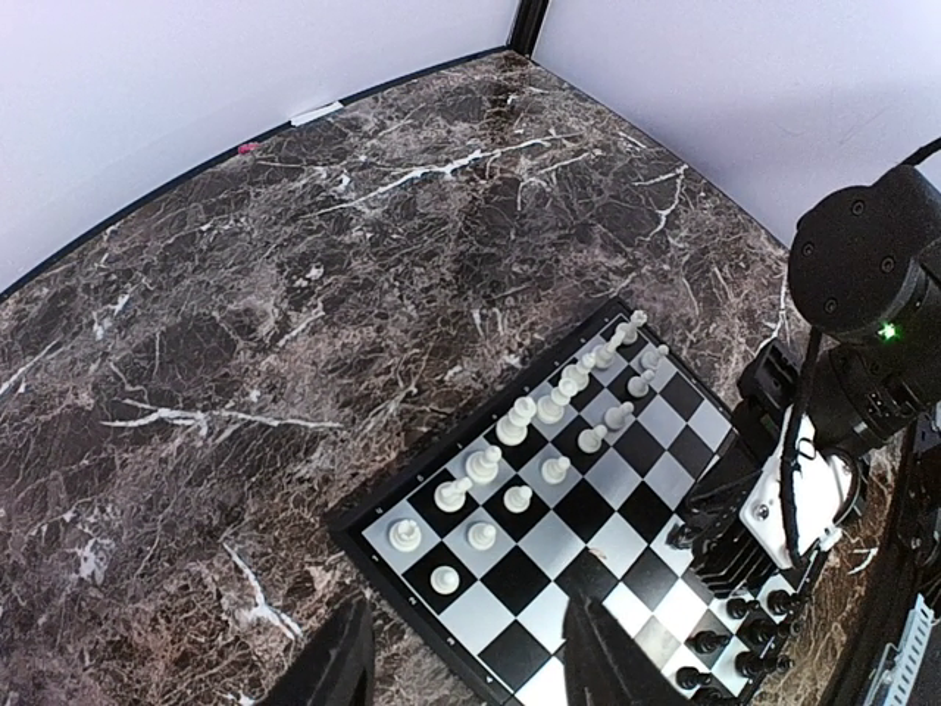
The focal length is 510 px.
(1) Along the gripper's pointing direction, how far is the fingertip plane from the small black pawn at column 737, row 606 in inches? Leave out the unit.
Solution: 4.8
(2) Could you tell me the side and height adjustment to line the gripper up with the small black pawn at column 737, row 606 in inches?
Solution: right 7.3, down 7.1
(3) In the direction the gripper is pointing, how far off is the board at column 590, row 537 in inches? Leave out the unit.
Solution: 6.3
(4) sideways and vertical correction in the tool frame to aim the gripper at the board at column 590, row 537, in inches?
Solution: right 3.1, down 5.3
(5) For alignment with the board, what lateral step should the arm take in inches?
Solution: right 3.1
